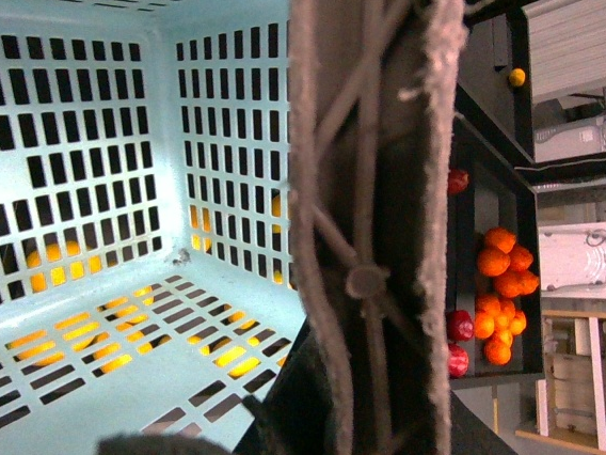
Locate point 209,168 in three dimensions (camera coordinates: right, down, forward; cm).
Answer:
(-7.0, -4.5, 32.1)

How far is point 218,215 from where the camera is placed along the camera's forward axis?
1.231ft

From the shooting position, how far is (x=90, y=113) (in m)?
0.29

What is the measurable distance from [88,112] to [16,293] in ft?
0.43

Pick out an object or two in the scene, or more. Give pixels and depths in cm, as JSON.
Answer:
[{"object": "basket", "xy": [89, 156], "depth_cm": 29.5}]

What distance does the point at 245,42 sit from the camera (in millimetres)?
266

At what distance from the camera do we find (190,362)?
0.886 feet

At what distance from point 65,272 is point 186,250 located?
0.305 ft

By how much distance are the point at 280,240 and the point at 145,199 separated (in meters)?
0.12

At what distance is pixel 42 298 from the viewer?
0.29 meters

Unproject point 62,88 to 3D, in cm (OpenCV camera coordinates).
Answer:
(-15.7, -9.1, 27.4)

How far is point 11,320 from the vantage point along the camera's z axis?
28.1 centimetres

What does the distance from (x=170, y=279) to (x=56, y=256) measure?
0.280 feet

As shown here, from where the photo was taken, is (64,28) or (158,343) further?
(158,343)

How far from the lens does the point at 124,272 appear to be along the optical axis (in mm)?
333

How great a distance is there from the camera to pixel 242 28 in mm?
264
